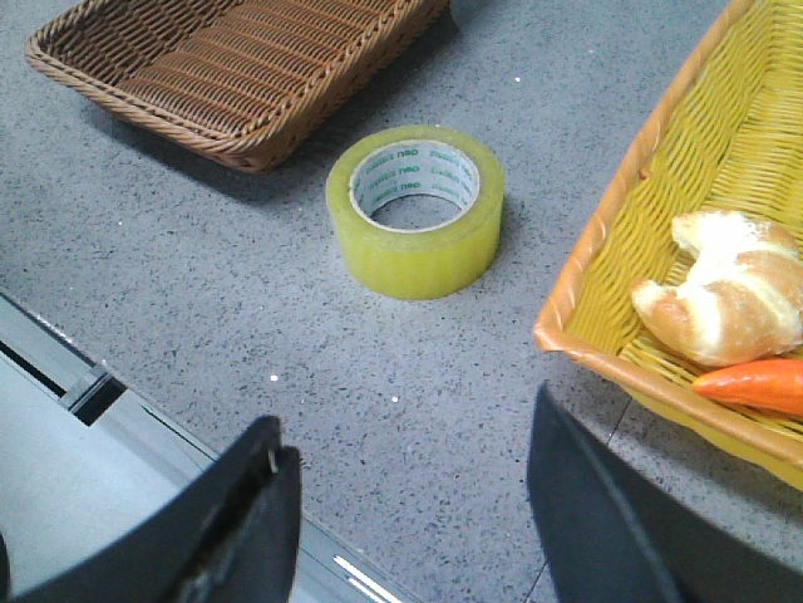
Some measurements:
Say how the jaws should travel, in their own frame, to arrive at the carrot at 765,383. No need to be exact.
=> Right: 17 cm / down: 8 cm / forward: 17 cm.
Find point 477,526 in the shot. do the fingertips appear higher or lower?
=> Higher.
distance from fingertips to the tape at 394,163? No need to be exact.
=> Roughly 32 cm.
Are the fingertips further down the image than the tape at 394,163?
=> Yes.
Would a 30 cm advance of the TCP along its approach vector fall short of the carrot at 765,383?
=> No.
